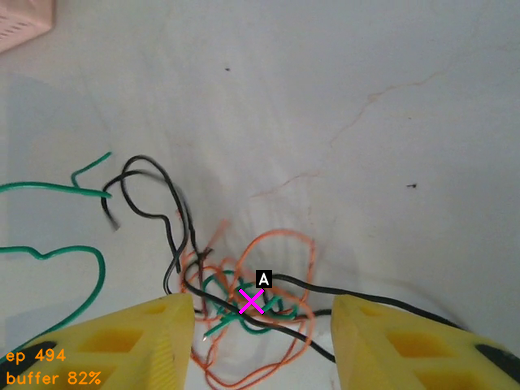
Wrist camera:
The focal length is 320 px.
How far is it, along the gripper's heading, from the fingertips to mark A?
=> 6.9 centimeters
